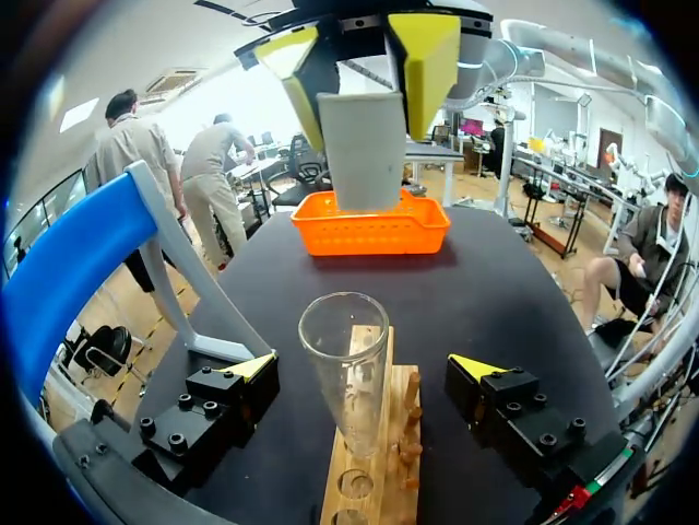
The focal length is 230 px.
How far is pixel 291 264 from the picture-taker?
443 millimetres

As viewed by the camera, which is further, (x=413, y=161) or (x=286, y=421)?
(x=413, y=161)

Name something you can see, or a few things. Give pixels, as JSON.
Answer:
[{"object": "grey stopper", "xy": [364, 147]}, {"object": "clear glass test tube", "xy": [347, 361]}]

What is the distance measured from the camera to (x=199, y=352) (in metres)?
0.276

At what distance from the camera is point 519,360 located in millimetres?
235

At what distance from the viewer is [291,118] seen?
4.149 m

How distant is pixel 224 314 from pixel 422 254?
13.97 inches

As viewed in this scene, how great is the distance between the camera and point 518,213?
2413 millimetres

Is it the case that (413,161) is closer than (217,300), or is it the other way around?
(217,300)

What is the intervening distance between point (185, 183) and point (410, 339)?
1768 mm

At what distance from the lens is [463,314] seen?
12.24 inches

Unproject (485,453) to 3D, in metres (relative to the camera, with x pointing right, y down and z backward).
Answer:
(0.127, 0.182, -0.156)

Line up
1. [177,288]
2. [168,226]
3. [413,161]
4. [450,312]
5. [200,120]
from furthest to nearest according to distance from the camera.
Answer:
[200,120] > [177,288] > [413,161] > [450,312] > [168,226]

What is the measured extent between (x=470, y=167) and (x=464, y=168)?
0.130m

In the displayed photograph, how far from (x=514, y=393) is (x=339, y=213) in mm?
517

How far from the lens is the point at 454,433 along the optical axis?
0.182 metres

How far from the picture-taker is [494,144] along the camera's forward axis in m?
3.307

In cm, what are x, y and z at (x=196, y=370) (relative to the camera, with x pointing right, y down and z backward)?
(-23.9, 14.1, -25.4)
